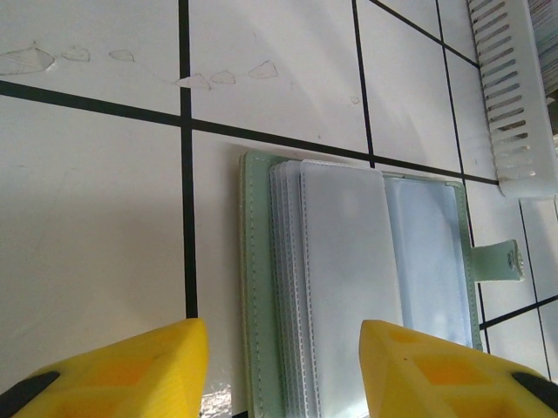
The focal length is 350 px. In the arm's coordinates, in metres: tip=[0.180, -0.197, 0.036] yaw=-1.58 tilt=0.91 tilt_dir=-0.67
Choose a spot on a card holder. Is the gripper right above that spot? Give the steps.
Card holder: at (349, 261)
Where the gripper would land: (229, 327)
Offset right in the image: about 0.042 m
Offset up in the image: about 0.022 m
Image right, in the arm's axes = (cos(yaw), sin(yaw)) = (cos(-1.58), sin(-1.58)) = (-0.009, -1.000)
Image up, in the arm's axes = (-sin(yaw), cos(yaw)) = (1.000, -0.009)
Move = offset right * image right + offset up * image up = 0.042 * (-0.009, -1.000) + 0.022 * (1.000, -0.009) = (0.022, -0.042) m
Target = tip + move = (0.180, -0.197) + (0.022, -0.042) = (0.202, -0.239) m
Length of the move = sqrt(0.022^2 + (-0.042)^2) = 0.047 m
Lined up (within 0.02 m)? 0.047 >= 0.02, so no
